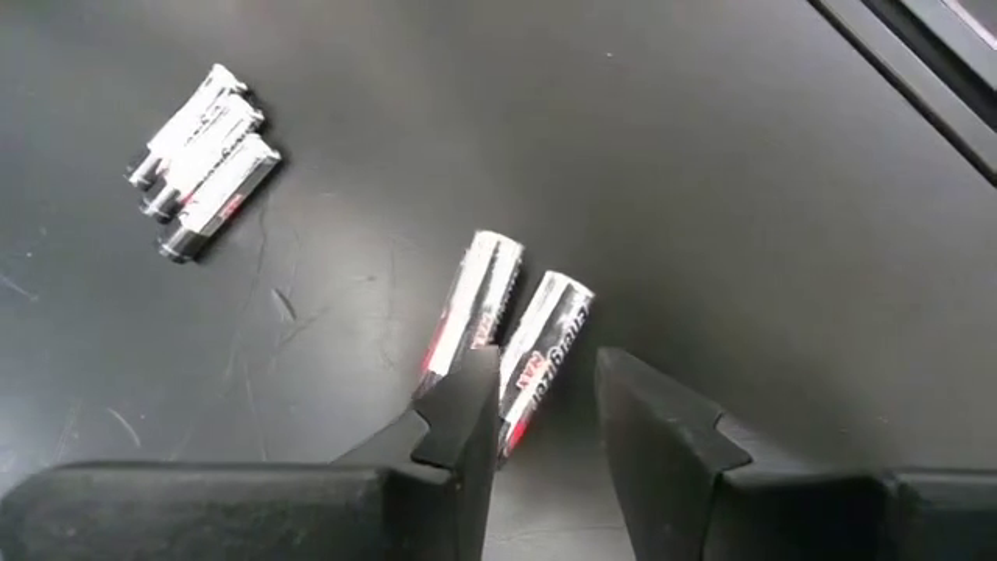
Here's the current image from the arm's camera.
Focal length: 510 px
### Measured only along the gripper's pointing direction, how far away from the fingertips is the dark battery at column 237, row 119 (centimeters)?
6.1 cm.

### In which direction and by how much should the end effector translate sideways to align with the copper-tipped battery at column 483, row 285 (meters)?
Left 0.015 m.

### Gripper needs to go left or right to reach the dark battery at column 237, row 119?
Left.

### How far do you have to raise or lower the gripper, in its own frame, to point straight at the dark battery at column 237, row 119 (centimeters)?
Up 5.1 cm.

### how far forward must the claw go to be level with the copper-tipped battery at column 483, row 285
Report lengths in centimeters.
2.6 cm.

